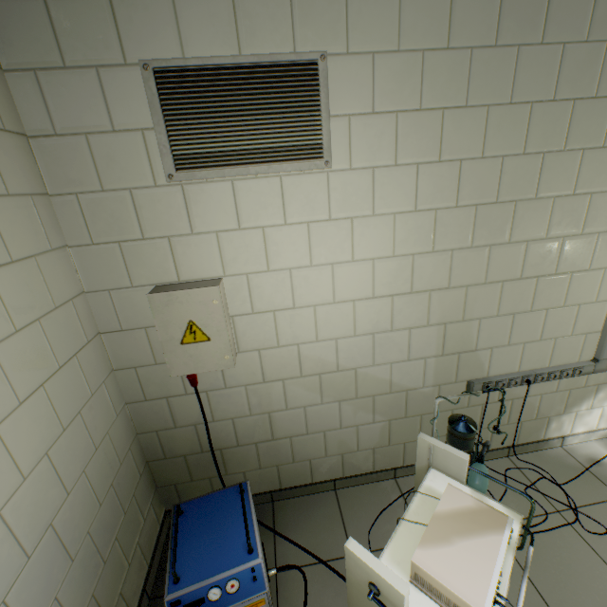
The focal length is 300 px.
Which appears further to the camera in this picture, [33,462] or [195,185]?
[195,185]

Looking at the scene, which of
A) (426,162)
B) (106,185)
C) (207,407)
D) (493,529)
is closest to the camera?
(493,529)

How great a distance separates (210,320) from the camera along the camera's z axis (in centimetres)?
164

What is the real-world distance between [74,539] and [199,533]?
1.78 feet

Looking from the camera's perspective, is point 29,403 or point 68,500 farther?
point 68,500

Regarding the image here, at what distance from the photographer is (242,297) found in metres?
1.78

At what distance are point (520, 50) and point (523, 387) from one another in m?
2.18

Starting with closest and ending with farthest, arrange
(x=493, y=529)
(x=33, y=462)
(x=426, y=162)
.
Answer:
(x=493, y=529) < (x=33, y=462) < (x=426, y=162)

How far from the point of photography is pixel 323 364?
79.8 inches

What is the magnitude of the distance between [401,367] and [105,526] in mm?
1934

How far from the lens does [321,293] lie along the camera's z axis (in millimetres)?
1845

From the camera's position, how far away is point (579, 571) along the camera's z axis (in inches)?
71.9

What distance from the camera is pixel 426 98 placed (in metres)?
1.54

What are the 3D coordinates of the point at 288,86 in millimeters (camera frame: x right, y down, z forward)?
(-69, -1024, 1434)

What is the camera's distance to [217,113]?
1433 mm

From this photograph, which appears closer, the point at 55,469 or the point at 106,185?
the point at 55,469

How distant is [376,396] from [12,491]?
6.27ft

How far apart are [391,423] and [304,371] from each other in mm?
841

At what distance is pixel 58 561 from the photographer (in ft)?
4.09

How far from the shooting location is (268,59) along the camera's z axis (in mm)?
1386

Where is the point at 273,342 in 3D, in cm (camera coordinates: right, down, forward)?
(-19, 25, 192)

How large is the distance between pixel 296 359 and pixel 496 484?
1.91m

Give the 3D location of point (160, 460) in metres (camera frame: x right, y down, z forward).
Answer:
(-1.00, 1.10, 2.12)
